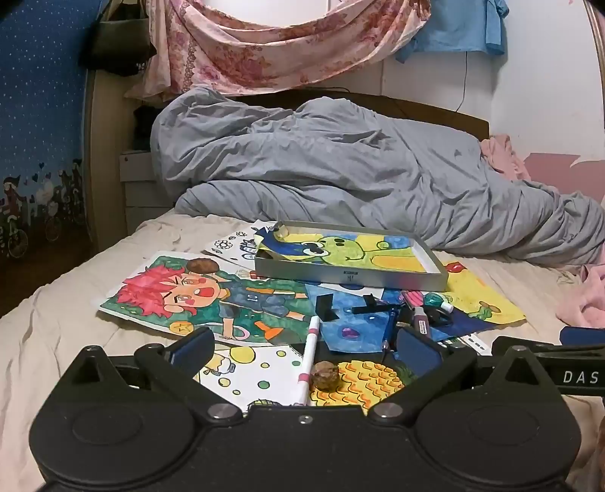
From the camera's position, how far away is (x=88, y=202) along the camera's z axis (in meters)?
0.921

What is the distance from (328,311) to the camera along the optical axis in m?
0.391

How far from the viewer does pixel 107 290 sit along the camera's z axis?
383 millimetres

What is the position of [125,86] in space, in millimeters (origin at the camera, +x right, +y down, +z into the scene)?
(-842, -816, 926)

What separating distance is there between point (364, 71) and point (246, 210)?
114.6cm

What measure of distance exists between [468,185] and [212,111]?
86.2cm

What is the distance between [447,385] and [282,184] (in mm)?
763

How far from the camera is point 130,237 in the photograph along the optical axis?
620mm

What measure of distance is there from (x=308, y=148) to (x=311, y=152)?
0.018 metres

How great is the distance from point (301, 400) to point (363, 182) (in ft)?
2.042

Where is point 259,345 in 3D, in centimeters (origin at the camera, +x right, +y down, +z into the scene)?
(-5.6, 10.0, 32.8)

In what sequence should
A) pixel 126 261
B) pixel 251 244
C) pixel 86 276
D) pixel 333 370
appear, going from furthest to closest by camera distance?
pixel 251 244, pixel 126 261, pixel 86 276, pixel 333 370

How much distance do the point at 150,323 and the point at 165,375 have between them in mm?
301

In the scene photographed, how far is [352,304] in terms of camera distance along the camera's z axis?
43.2cm

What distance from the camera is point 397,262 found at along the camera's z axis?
59.2 centimetres

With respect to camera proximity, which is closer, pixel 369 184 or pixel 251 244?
pixel 251 244

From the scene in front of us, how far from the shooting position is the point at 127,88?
0.934 m

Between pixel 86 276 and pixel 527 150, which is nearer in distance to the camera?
pixel 86 276

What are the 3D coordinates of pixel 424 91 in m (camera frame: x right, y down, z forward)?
(0.663, -0.954, 1.285)

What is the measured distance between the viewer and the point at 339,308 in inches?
16.56

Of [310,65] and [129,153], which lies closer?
[129,153]

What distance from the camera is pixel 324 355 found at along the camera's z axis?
320 millimetres

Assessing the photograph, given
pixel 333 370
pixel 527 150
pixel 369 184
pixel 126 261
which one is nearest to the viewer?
pixel 333 370
